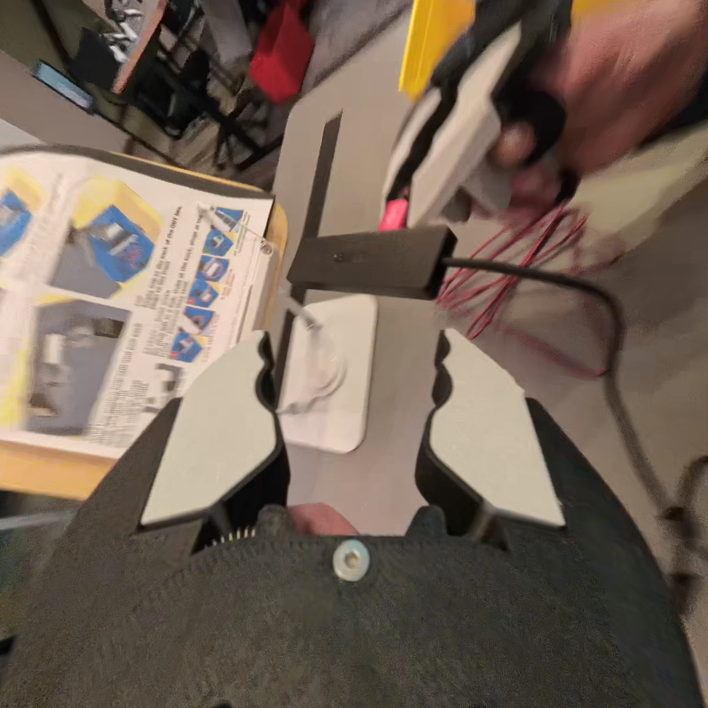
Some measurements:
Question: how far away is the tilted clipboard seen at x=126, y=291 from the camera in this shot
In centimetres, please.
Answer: 29.4 cm

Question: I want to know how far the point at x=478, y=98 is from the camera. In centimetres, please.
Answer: 13.5 cm

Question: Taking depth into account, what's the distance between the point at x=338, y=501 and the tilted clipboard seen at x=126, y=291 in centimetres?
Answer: 34.2 cm

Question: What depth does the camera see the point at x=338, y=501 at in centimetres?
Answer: 39.1 cm

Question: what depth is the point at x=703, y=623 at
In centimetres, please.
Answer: 20.0 cm

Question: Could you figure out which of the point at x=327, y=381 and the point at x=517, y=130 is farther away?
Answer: The point at x=327, y=381

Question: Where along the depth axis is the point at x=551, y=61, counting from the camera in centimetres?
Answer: 14.7 cm

